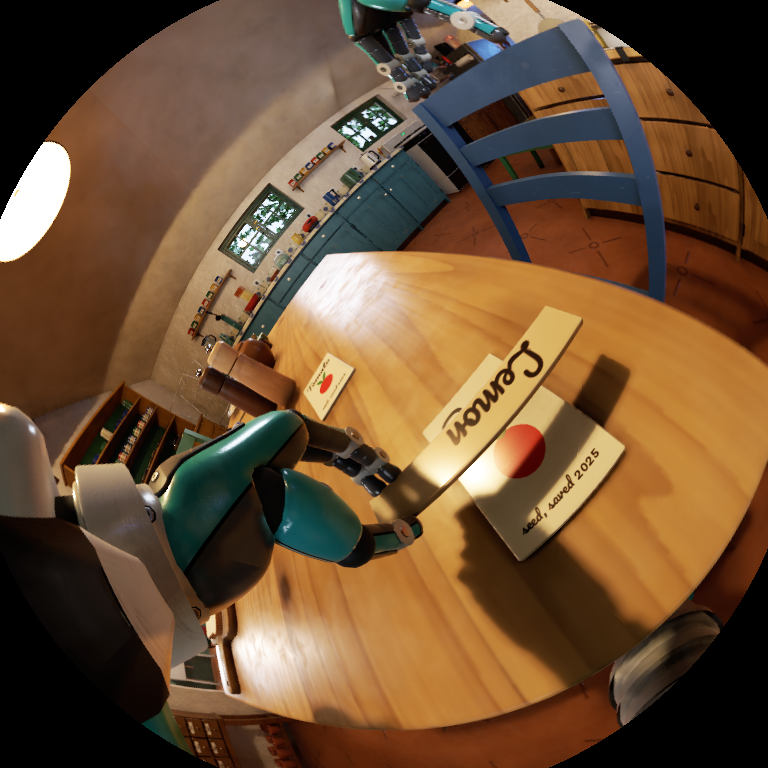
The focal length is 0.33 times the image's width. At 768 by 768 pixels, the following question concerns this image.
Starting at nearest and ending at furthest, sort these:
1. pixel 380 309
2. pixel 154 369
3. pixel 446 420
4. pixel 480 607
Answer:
pixel 480 607 → pixel 446 420 → pixel 380 309 → pixel 154 369

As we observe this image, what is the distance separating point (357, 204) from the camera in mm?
2081

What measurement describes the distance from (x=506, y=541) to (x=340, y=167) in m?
3.499

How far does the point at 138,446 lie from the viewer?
1.632 metres

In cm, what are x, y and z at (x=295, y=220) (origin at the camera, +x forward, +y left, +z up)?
(241.1, 104.4, 192.9)

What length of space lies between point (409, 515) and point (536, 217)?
194.0 cm

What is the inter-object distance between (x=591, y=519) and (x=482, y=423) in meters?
0.075

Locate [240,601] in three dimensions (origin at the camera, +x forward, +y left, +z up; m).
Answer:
(0.249, 0.231, -0.350)

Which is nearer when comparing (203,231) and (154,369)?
(203,231)

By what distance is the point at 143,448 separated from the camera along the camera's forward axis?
5.758 feet

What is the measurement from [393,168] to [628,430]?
2.976 m

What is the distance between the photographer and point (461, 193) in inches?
90.15

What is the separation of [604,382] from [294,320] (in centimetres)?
83.7

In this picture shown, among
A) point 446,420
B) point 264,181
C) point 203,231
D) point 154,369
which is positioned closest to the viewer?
point 446,420

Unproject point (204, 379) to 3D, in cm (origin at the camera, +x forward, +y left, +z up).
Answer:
(38.2, 33.0, 0.8)

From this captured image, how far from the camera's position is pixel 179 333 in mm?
2453

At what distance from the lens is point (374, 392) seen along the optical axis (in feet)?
0.820

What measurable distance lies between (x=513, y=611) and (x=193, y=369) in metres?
3.766

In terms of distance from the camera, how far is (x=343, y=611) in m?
0.140

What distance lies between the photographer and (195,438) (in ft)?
3.578

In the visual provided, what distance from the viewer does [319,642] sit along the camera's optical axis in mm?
132

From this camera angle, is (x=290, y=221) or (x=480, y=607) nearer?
(x=480, y=607)

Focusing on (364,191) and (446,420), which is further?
(364,191)
